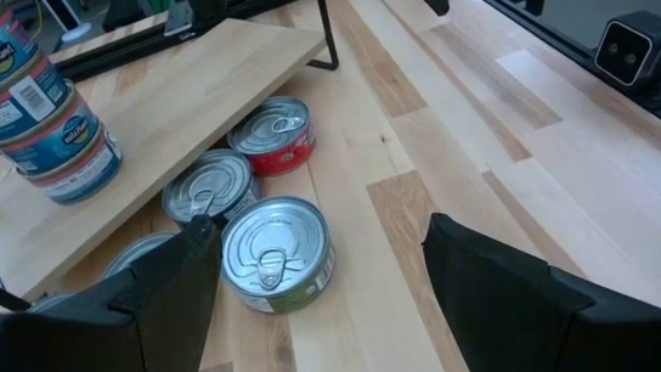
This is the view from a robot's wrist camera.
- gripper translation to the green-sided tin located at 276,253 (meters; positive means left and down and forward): (0.017, 0.102, 0.153)
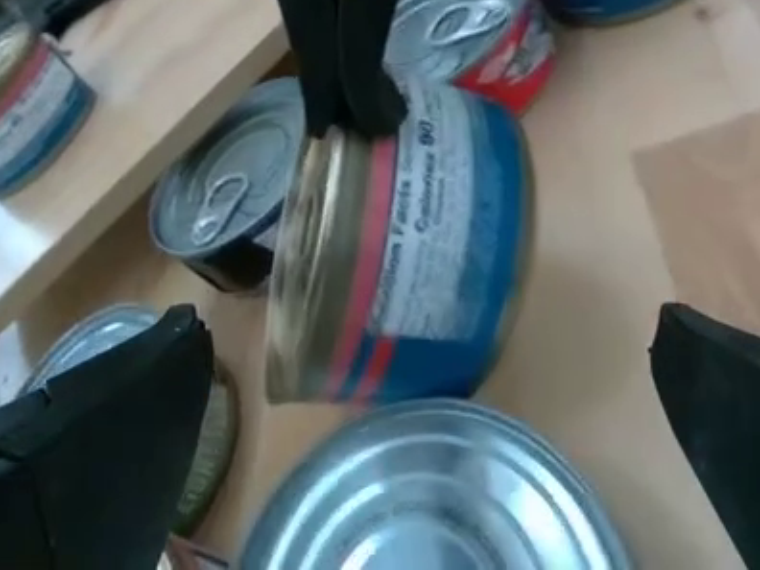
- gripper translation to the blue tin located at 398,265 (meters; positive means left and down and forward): (0.006, -0.009, 0.012)
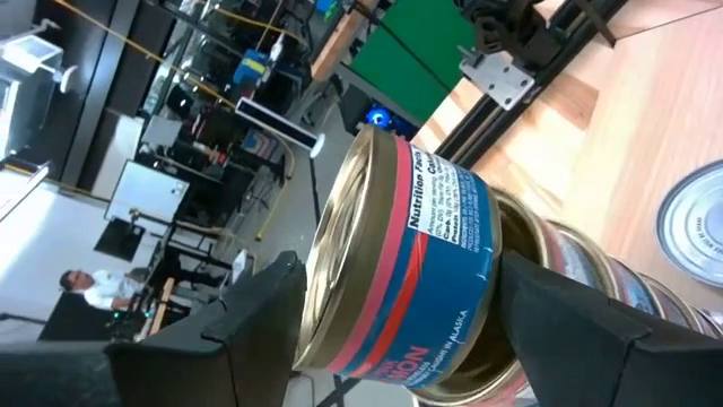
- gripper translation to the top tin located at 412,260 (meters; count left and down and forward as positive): (-0.002, -0.010, -0.012)
